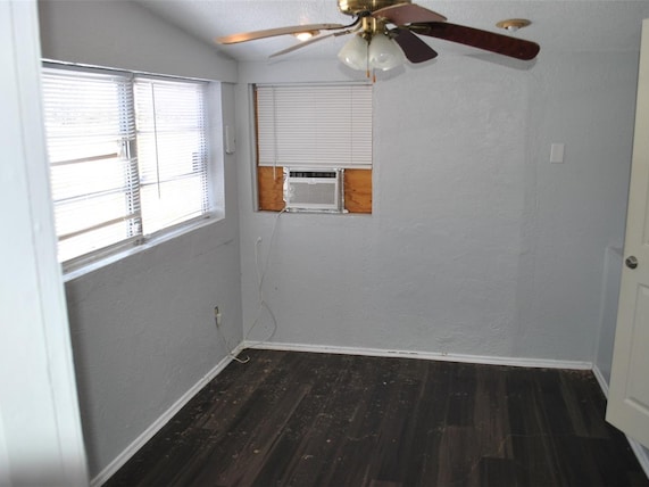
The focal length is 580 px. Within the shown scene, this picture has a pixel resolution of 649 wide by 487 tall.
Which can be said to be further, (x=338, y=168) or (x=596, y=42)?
(x=338, y=168)

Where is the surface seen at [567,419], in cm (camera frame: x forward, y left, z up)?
(315, -133, -96)

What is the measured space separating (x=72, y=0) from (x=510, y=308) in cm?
302

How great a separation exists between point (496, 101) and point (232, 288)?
212cm

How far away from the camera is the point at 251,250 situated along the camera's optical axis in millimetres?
4084

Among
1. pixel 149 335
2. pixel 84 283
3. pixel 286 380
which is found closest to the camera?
pixel 84 283

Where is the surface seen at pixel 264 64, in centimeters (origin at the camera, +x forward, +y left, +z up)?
(381, 40, 118)

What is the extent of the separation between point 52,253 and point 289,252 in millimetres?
3479

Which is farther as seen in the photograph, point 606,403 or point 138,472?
point 606,403

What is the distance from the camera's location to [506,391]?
3.48 m

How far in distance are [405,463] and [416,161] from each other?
186 centimetres

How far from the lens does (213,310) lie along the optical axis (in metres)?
3.73

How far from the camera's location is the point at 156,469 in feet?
8.96

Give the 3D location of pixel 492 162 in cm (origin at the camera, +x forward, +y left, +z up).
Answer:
(361, -106, 51)

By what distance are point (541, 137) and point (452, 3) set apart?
1.23 meters

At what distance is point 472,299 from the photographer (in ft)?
12.5

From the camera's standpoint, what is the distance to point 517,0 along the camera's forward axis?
2.62m

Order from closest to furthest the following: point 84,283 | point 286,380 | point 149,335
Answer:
1. point 84,283
2. point 149,335
3. point 286,380

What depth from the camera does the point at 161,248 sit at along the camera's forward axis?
10.1ft

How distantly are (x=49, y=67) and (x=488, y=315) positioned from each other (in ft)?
9.55

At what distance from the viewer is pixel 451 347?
393 centimetres

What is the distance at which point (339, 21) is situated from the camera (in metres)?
2.87
